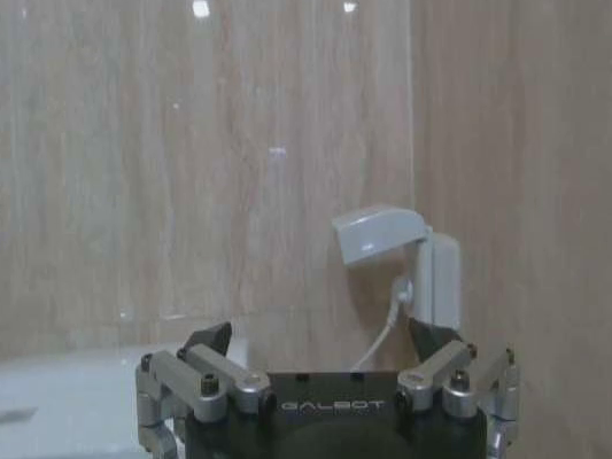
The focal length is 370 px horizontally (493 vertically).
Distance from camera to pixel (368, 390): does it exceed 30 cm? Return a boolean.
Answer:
False
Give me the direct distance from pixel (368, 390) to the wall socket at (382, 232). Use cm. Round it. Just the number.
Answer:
36
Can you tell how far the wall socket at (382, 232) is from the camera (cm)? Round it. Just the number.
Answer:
47
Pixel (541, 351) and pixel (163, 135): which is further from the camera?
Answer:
pixel (163, 135)
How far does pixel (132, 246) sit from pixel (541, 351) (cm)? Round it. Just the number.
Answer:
47
